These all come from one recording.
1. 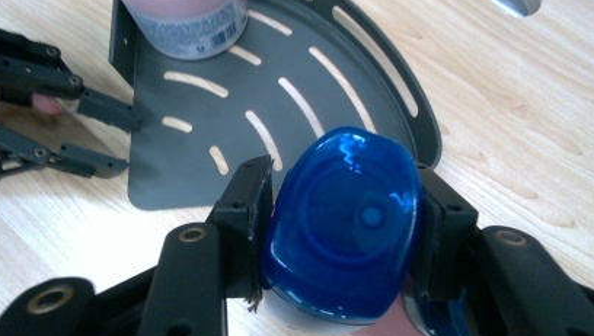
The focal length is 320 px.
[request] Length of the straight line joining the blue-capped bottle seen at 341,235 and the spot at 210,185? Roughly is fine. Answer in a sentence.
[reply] The direct distance between the blue-capped bottle seen at 341,235 and the spot at 210,185 works out to 17 cm.
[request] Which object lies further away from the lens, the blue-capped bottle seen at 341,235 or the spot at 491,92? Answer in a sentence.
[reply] Between the blue-capped bottle seen at 341,235 and the spot at 491,92, the object deeper in the scene is the spot at 491,92.
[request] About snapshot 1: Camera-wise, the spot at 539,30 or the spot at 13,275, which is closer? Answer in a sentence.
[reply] Of the spot at 13,275 and the spot at 539,30, the one nearer the lens is the spot at 13,275.
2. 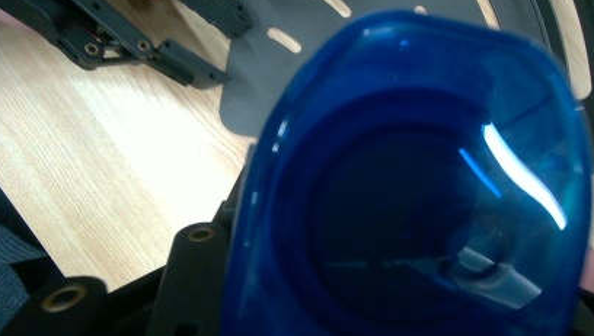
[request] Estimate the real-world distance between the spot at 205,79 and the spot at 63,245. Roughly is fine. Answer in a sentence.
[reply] The distance separating the spot at 205,79 and the spot at 63,245 is roughly 15 cm.
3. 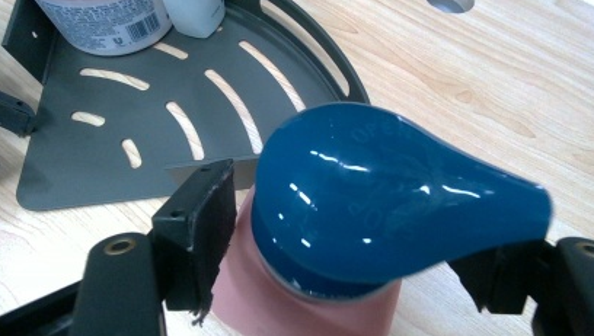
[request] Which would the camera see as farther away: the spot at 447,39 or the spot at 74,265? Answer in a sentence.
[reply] When the spot at 447,39 and the spot at 74,265 are compared by camera distance, the farther is the spot at 447,39.
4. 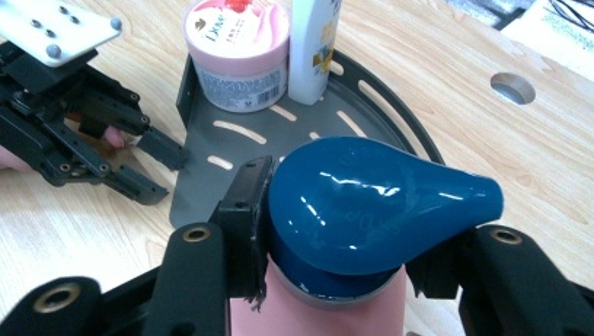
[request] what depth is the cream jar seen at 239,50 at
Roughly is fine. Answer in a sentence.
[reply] The distance from the camera to the cream jar seen at 239,50 is 26 cm.
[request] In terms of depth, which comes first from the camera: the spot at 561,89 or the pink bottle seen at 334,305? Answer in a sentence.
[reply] The nearer to the camera, of the spot at 561,89 and the pink bottle seen at 334,305, is the pink bottle seen at 334,305.
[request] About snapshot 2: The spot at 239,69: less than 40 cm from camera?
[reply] Yep.
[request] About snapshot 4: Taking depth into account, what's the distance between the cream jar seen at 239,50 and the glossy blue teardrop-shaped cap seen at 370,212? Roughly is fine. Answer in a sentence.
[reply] A string stretched from the cream jar seen at 239,50 to the glossy blue teardrop-shaped cap seen at 370,212 would measure 23 cm.
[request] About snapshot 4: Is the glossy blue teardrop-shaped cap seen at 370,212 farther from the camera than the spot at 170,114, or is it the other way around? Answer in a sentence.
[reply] Of the glossy blue teardrop-shaped cap seen at 370,212 and the spot at 170,114, the camera is farther from the spot at 170,114.
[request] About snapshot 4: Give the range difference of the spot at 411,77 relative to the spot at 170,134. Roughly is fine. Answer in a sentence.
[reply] Along the optical axis, the spot at 411,77 lies beyond the spot at 170,134 by 5 cm.
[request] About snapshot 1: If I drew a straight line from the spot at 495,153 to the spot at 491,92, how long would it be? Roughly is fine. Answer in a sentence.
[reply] distance from the spot at 495,153 to the spot at 491,92 is roughly 6 cm
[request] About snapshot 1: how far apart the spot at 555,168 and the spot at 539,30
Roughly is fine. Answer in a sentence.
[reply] The 3D distance between the spot at 555,168 and the spot at 539,30 comes to 13 cm.
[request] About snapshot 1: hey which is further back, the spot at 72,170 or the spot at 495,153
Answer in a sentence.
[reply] Out of the spot at 72,170 and the spot at 495,153, the one further from the camera is the spot at 495,153.
